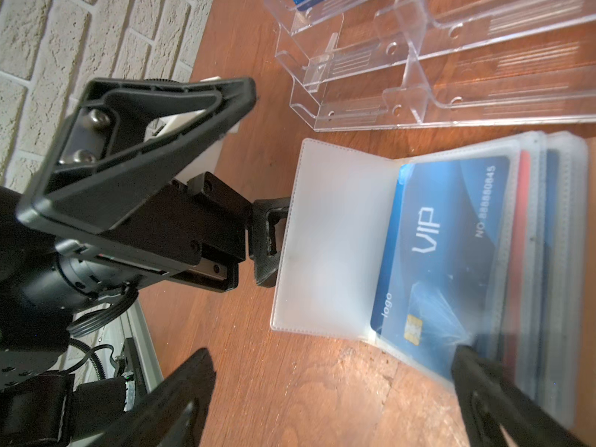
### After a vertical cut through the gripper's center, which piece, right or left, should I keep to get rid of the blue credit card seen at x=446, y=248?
Left.

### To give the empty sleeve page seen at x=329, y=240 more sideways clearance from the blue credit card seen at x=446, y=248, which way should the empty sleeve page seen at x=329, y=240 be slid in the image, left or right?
Left.

